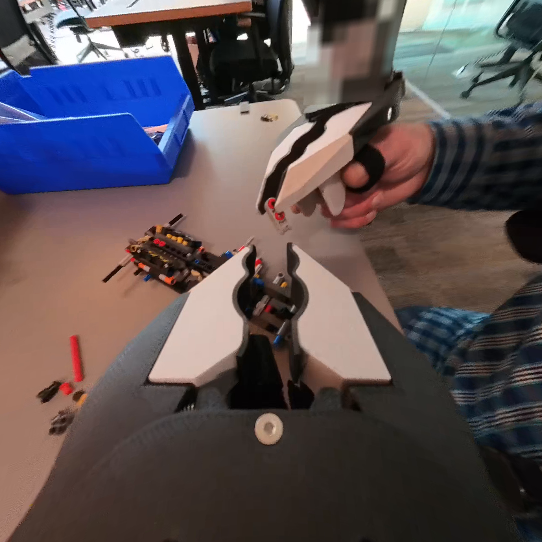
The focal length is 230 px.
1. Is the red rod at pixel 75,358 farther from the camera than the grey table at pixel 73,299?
no
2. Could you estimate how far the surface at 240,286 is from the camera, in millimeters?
98 mm
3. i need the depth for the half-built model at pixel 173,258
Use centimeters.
24.0 cm
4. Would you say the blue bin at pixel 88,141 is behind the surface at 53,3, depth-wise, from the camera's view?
no
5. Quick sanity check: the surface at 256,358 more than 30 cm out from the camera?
no
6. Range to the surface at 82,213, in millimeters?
328 mm
